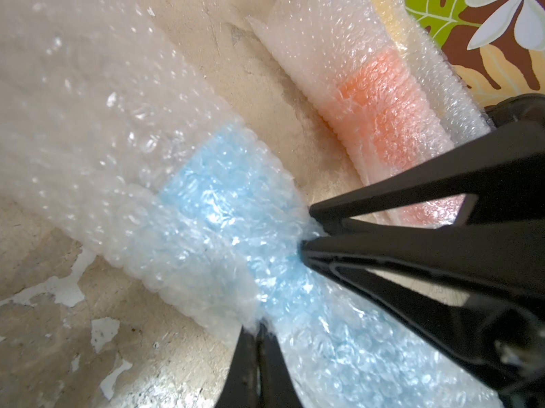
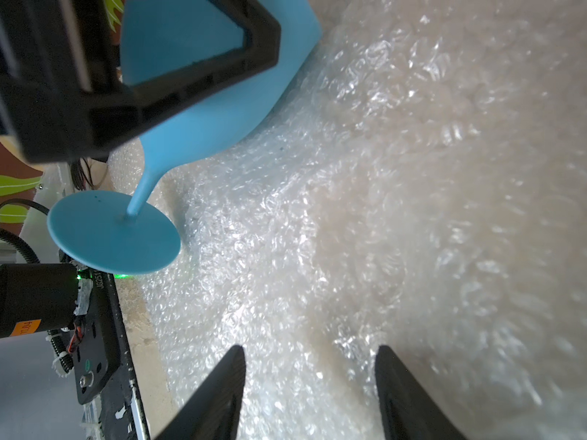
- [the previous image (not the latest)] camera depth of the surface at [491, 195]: 84 millimeters
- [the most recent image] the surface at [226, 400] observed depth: 78 millimeters
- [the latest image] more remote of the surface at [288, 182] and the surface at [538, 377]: The surface at [288, 182]
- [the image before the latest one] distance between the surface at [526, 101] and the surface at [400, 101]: 198 millimeters
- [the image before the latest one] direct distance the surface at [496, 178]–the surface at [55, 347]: 195 millimeters
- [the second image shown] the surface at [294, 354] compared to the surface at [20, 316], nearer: The surface at [294, 354]
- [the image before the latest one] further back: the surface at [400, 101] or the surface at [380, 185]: The surface at [400, 101]
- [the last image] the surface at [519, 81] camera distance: 90 millimeters
